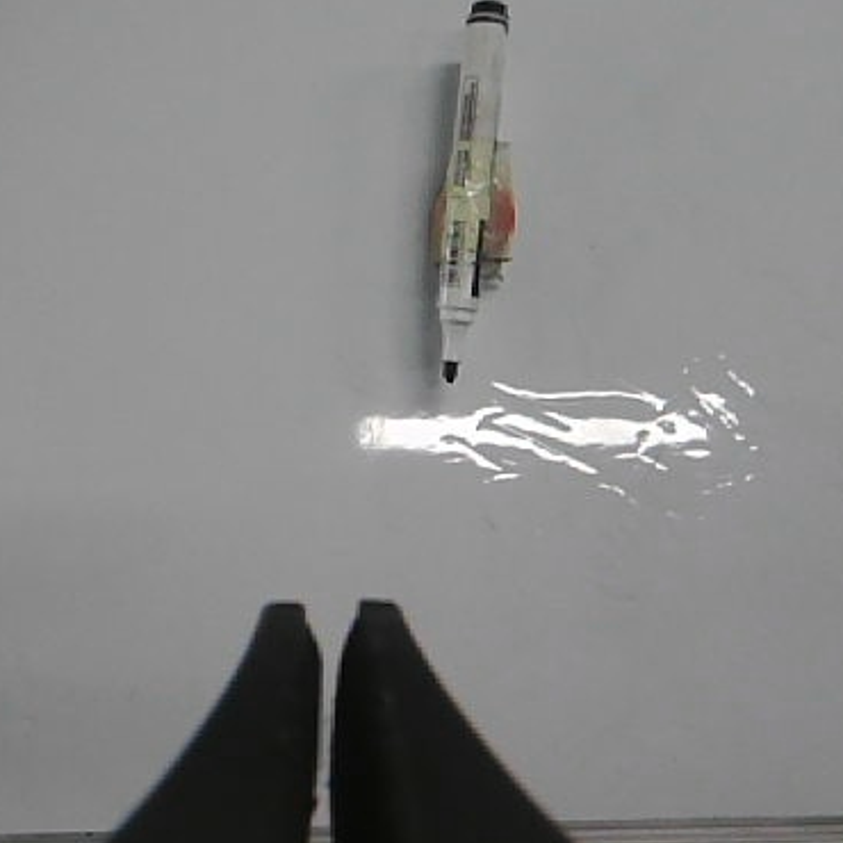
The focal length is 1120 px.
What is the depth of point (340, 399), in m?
0.407
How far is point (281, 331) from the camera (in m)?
0.410
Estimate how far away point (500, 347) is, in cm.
41.2
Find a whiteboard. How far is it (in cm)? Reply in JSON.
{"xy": [19, 340], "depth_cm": 40.6}
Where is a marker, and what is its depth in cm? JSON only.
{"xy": [463, 206], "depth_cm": 39.3}
